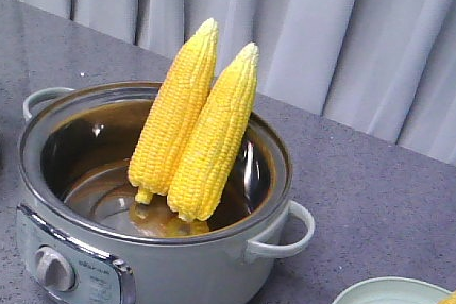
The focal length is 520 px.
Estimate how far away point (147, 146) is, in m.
0.503
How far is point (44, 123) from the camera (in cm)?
47.0
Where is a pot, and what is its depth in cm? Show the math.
Location: (131, 269)
Edge pixels: (20, 203), (311, 215)
Size in the image = √((311 − 20)² + (215 − 203)²) = 291 px
Physical size ≈ 23.7 cm
Depth = focal length × physical size / size in the image = 520 × 23.7 / 291 = 42.4 cm
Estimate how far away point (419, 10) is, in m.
0.693
